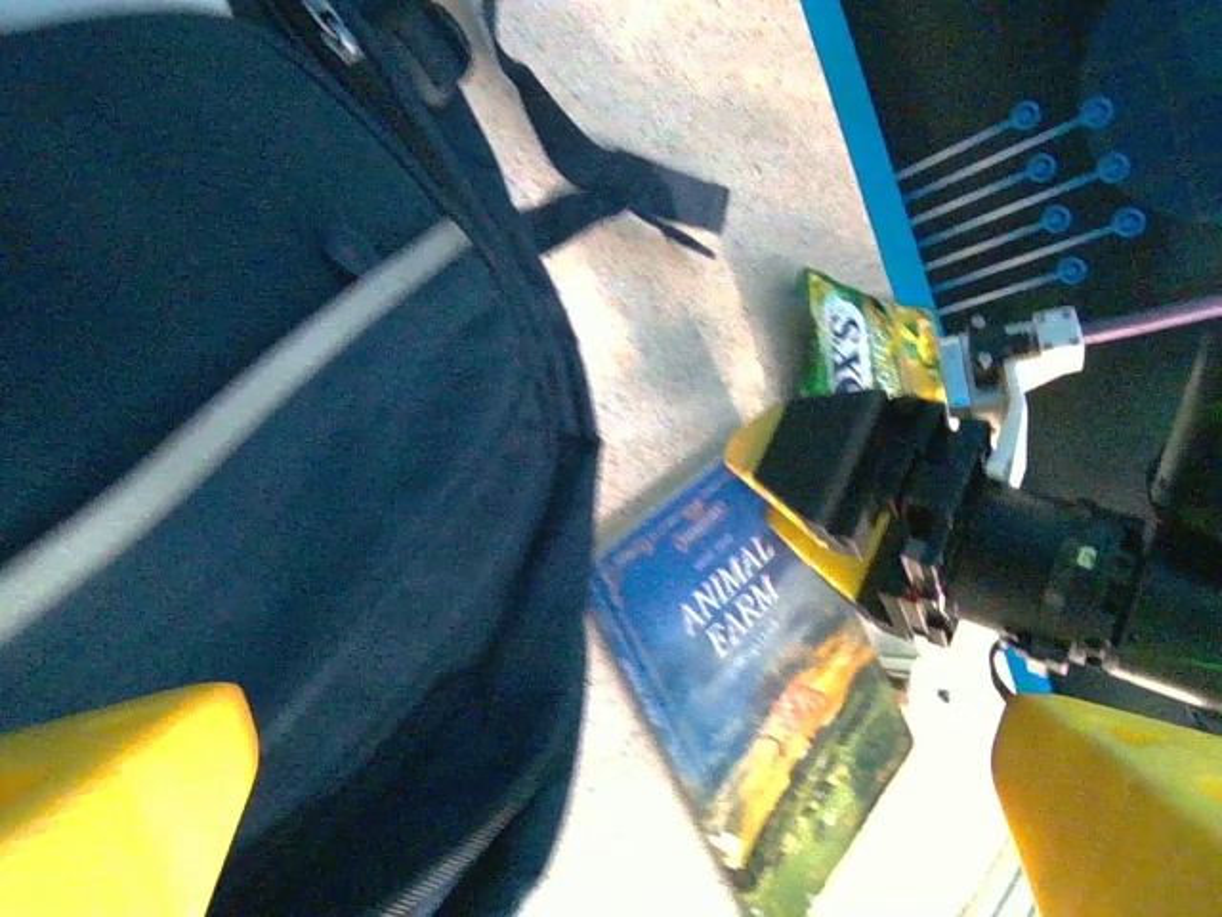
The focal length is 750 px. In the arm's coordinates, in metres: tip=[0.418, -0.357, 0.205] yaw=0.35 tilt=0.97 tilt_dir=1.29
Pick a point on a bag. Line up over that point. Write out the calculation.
Bag: at (440, 440)
Spot straight below the gripper: (320, 691)
Gap right in the image ≈ 0.027 m
Gap up in the image ≈ 0.067 m
Image right, in the arm's axes = (cos(yaw), sin(yaw)) = (cos(0.35), sin(0.35)) = (0.939, 0.343)
Image up, in the arm's axes = (-sin(yaw), cos(yaw)) = (-0.343, 0.939)
Move = gap right × image right + gap up × image up = 0.027 × (0.939, 0.343) + 0.067 × (-0.343, 0.939) = (0.002, 0.072) m
New position = tip + move = (0.418, -0.357) + (0.002, 0.072) = (0.420, -0.285) m
Length of the move = √(0.002² + 0.072²) = 0.072 m
Lined up before moving (within 0.02 m)? 0.072 ≥ 0.02, so no
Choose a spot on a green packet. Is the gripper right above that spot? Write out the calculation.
Green packet: at (860, 344)
Spot straight below the gripper: (320, 691)
Gap right in the image ≈ 0.306 m
Gap up in the image ≈ 0.185 m
Image right, in the arm's axes = (cos(yaw), sin(yaw)) = (cos(0.35), sin(0.35)) = (0.939, 0.343)
Image up, in the arm's axes = (-sin(yaw), cos(yaw)) = (-0.343, 0.939)
Move = gap right × image right + gap up × image up = 0.306 × (0.939, 0.343) + 0.185 × (-0.343, 0.939) = (0.224, 0.279) m
New position = tip + move = (0.418, -0.357) + (0.224, 0.279) = (0.642, -0.078) m
Length of the move = √(0.224² + 0.279²) = 0.358 m
Lined up (within 0.02 m)? 0.358 ≥ 0.02, so no
